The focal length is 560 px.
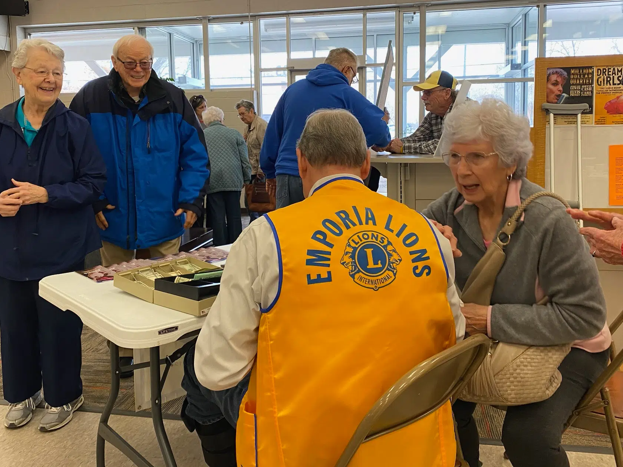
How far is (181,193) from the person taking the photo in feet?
8.82

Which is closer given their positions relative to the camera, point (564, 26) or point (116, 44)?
point (116, 44)

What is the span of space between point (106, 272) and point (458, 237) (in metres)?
1.15

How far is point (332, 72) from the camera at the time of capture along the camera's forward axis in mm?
3358

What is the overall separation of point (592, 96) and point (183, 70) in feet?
25.1

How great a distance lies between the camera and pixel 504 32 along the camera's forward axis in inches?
334

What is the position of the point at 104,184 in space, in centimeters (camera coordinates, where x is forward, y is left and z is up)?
(236, 89, 21)

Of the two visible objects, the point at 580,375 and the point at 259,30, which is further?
the point at 259,30

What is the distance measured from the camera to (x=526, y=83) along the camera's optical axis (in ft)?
27.6

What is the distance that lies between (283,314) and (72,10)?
31.7ft

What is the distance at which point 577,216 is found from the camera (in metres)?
1.54

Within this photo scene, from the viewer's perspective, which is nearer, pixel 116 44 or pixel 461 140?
pixel 461 140

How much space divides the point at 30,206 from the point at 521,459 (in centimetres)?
196

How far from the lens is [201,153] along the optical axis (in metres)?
2.71

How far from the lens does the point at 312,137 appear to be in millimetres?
1322

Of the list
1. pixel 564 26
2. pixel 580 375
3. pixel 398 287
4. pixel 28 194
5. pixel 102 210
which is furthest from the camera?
pixel 564 26

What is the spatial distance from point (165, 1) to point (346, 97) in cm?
675

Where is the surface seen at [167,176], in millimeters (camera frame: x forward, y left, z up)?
(2633, 684, 270)

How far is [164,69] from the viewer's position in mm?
9289

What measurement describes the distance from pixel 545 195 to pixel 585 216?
119 mm

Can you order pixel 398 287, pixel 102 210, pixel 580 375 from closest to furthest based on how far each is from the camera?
1. pixel 398 287
2. pixel 580 375
3. pixel 102 210

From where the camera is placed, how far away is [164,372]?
2.02m

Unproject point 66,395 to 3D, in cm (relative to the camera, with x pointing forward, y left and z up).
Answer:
(240, 107, -70)
